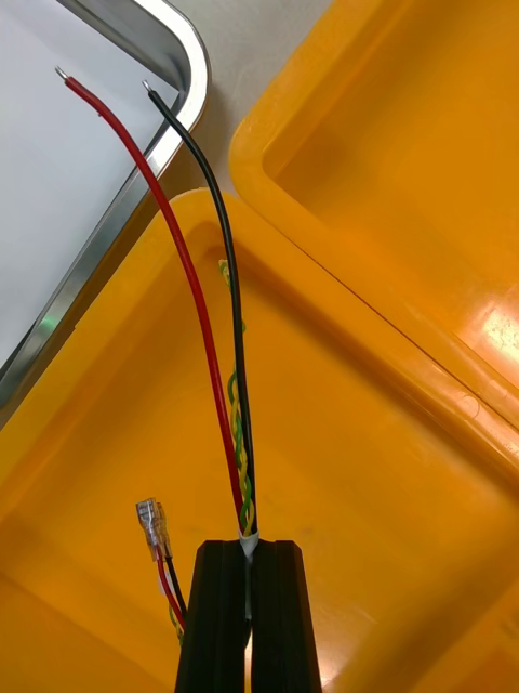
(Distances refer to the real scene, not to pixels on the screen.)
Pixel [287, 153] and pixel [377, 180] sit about 59 mm from each other.
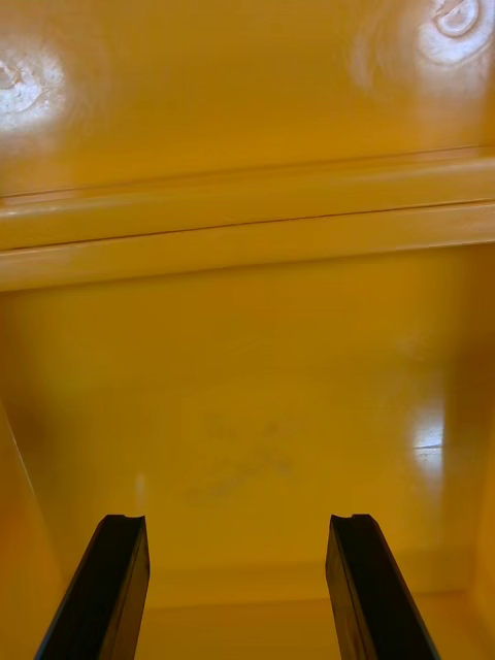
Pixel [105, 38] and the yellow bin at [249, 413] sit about 207 mm from each other.
